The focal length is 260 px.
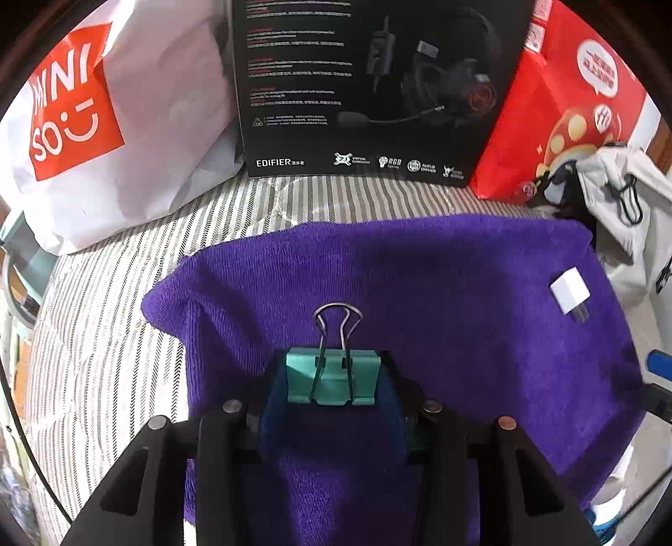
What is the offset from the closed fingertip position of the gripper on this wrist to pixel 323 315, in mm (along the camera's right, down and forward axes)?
(-4, -22, 3)

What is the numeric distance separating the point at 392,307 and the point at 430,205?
0.117 metres

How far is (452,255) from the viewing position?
0.494 feet

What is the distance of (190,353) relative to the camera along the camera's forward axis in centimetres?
9.5

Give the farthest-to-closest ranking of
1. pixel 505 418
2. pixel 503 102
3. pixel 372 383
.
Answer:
pixel 503 102, pixel 372 383, pixel 505 418

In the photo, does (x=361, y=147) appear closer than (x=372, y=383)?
No

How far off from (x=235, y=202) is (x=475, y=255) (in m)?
0.185

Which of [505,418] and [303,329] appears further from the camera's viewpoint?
[303,329]

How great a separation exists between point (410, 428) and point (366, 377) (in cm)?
4.1

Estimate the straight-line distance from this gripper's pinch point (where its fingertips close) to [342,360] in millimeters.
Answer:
23

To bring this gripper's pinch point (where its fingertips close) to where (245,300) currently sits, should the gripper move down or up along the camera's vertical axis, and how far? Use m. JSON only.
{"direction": "up", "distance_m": 0.030}

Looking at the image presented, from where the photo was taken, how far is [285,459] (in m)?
0.101

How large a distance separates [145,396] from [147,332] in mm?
42

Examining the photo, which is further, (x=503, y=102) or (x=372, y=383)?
(x=503, y=102)

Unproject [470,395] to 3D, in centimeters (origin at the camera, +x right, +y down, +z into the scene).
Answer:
(7.8, 5.8, 12.2)

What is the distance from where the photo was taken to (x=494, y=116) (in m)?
0.147

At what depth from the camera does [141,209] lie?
145mm

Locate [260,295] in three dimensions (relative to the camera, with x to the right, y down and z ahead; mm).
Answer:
(-36, 2, 126)

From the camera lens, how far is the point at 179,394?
0.118m

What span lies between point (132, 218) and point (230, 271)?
0.377 feet

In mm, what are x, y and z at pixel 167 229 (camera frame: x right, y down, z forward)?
(-132, -50, 173)

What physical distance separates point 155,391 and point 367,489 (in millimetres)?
127

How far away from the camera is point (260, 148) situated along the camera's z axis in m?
0.179

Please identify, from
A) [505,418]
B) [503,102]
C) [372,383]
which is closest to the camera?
[505,418]

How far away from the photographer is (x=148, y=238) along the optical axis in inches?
6.65

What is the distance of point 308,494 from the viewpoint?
0.094m

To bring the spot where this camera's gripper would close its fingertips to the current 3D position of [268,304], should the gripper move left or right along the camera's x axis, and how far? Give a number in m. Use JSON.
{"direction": "left", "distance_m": 0.032}
